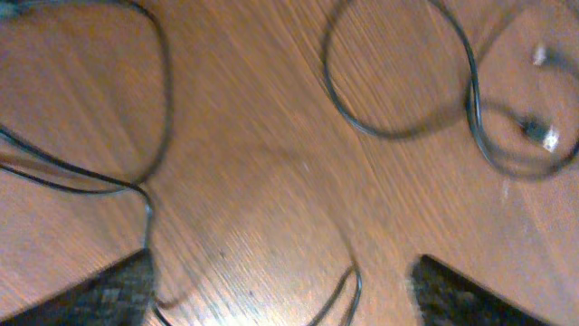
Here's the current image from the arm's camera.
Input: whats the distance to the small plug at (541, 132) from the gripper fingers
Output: 271 mm
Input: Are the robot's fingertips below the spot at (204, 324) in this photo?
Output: no
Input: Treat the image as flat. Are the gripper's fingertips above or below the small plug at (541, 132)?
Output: below
